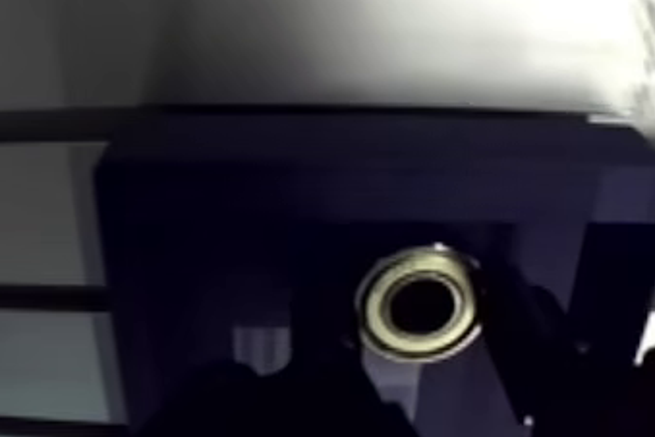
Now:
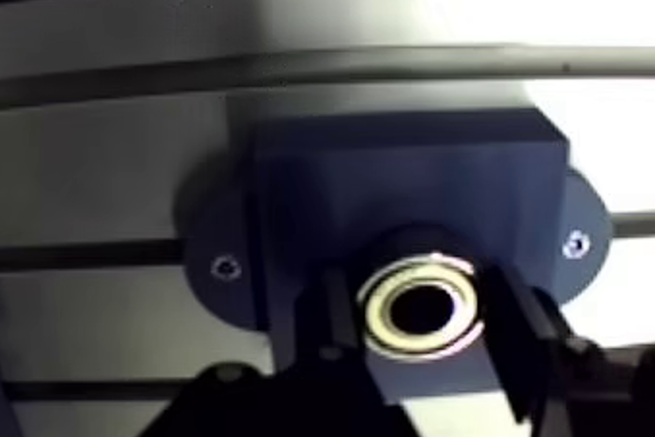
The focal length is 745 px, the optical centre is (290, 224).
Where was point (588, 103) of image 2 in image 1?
out of view
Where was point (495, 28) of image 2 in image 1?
out of view
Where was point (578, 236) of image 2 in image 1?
out of view
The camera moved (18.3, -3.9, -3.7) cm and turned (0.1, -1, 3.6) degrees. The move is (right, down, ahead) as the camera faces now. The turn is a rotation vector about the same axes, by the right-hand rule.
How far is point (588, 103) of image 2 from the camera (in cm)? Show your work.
In image 1: out of view, so can't triangulate
Estimated depth: about 18.7 cm
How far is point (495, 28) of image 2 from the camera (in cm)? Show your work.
In image 1: out of view, so can't triangulate
Estimated depth: about 17.8 cm
